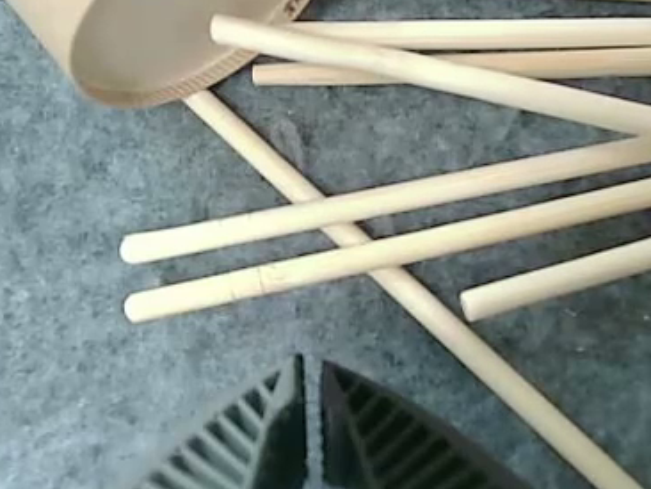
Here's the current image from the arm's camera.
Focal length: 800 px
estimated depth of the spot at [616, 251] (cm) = 14.9
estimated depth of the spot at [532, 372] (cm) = 15.3
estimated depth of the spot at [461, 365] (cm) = 15.5
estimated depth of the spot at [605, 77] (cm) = 16.8
